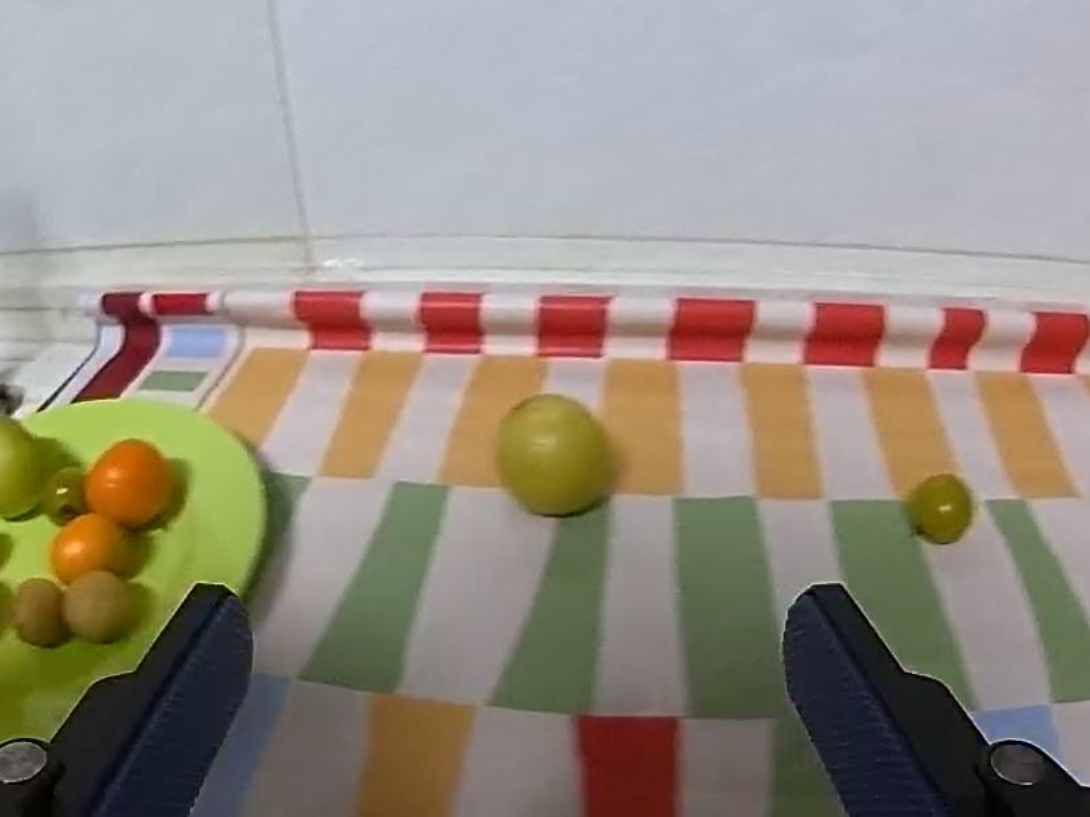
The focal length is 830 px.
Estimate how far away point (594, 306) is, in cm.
43.0
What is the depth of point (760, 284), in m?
0.433
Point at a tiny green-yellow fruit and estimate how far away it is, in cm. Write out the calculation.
Position in the image: (554, 448)
Endpoints: (555, 395), (555, 516)
Size in pixels = 516 - 395 = 121 px
Real size ≈ 5.1 cm
Depth = focal length * real size / size in pixels = 830 * 5.1 / 121 = 35.0 cm
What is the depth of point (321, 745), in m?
0.256
